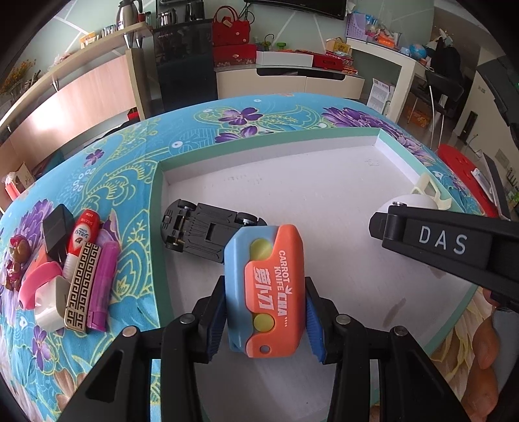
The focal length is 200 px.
Could a parallel gripper set to 1.1 inches close around the salmon holder located at (263, 257)?
A: No B: Yes
Answer: A
Which is closer to the camera if you compare the salmon holder located at (263, 257) and the black toy car located at (200, 230)?
A: the salmon holder B: the black toy car
Answer: A
Give the depth of the teal floral cloth located at (109, 178) relative to the camera.
A: 7.6 inches B: 12.0 inches
Answer: A
what is distance between the teal floral cloth located at (109, 178) and the black toy car located at (200, 230)
A: 3.5 inches B: 14.9 inches C: 7.2 inches D: 1.7 inches
Answer: C
